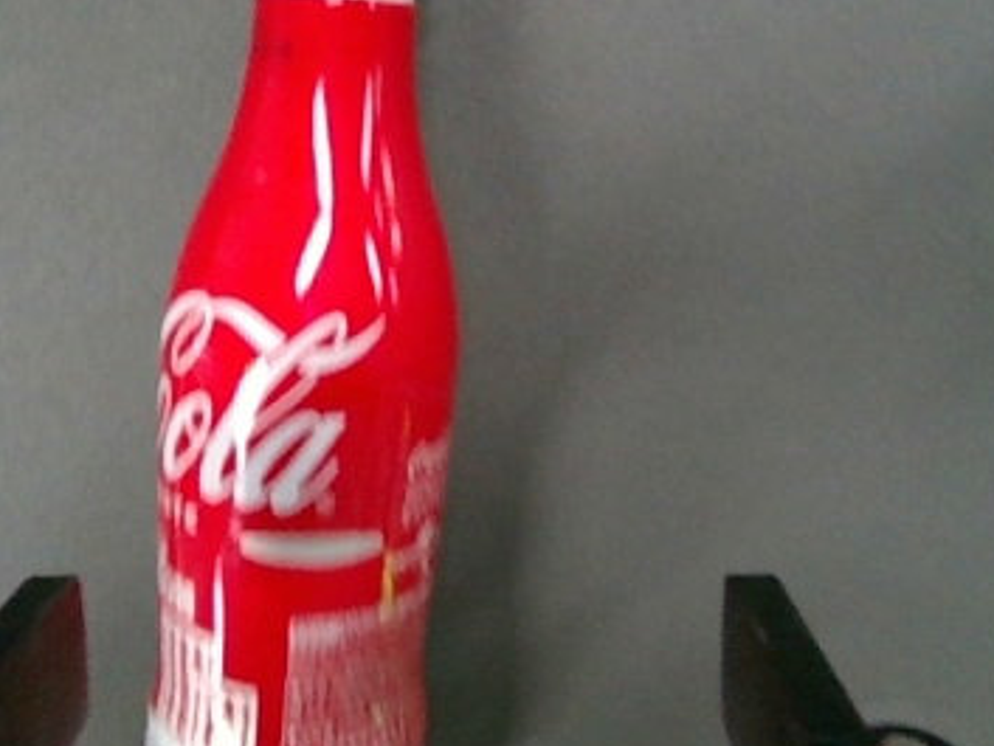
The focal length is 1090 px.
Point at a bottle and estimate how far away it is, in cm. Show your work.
Pixel: (313, 327)
Opposite edges: (162, 375), (452, 390)
Span in pixels = √((452 - 162)² + (390 - 375)²) = 290 px
True span ≈ 4.6 cm
Distance from the camera = focal length · true span / span in pixels = 1090 · 4.6 / 290 = 17.3 cm
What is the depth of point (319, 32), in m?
0.165
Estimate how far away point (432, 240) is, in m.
0.176
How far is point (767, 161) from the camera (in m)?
0.212
